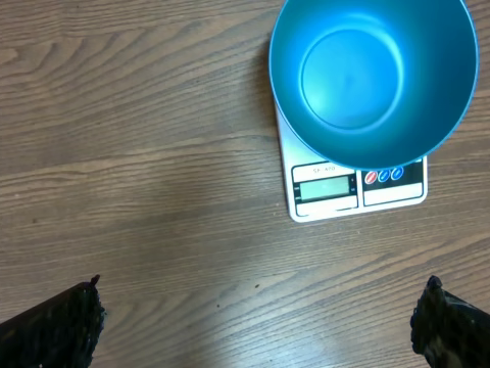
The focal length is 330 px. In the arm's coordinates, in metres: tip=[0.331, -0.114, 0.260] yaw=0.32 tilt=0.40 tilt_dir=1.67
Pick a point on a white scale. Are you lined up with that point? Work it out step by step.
White scale: pixel (332, 190)
Spot straight below the gripper: (242, 198)
Offset right in the picture ≈ 0.094 m
Offset up in the picture ≈ 0.011 m
Picture right, in the arm's axes = (cos(yaw), sin(yaw)) = (cos(0.32), sin(0.32)) = (0.949, 0.315)
Picture up, in the arm's axes = (-sin(yaw), cos(yaw)) = (-0.315, 0.949)
Move = offset right × picture right + offset up × picture up = 0.094 × (0.949, 0.315) + 0.011 × (-0.315, 0.949) = (0.086, 0.040) m
Goal = tip + move = (0.331, -0.114) + (0.086, 0.040) = (0.417, -0.074) m
Distance to move = √(0.086² + 0.040²) = 0.095 m
Lined up (within 0.02 m)? 0.095 ≥ 0.02, so no
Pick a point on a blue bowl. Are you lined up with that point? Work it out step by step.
Blue bowl: pixel (376, 57)
Spot straight below the gripper: (242, 198)
Offset right in the picture ≈ 0.129 m
Offset up in the picture ≈ 0.142 m
Picture right, in the arm's axes = (cos(yaw), sin(yaw)) = (cos(0.32), sin(0.32)) = (0.949, 0.315)
Picture up, in the arm's axes = (-sin(yaw), cos(yaw)) = (-0.315, 0.949)
Move = offset right × picture right + offset up × picture up = 0.129 × (0.949, 0.315) + 0.142 × (-0.315, 0.949) = (0.078, 0.175) m
Goal = tip + move = (0.331, -0.114) + (0.078, 0.175) = (0.409, 0.061) m
Distance to move = √(0.078² + 0.175²) = 0.192 m
Lined up (within 0.02 m)? 0.192 ≥ 0.02, so no
